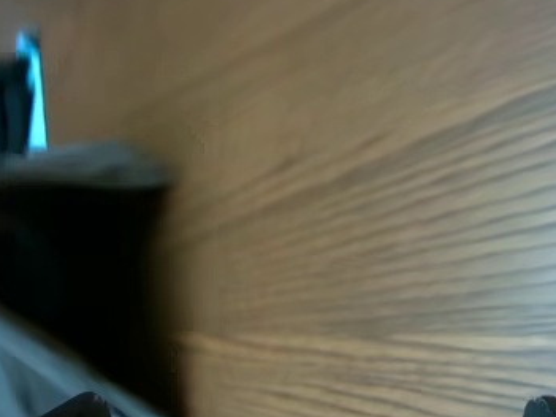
Query: How far is the point at [463, 221] from me, looking through this camera?
Result: Depth: 10.5 inches.
Query: If I'm looking through this camera, how far away is the point at [466, 138]?
Result: 10.7 inches, roughly.
Query: How far away does the point at [246, 59] sit from the point where this was shot?
Result: Somewhere near 15.9 inches.
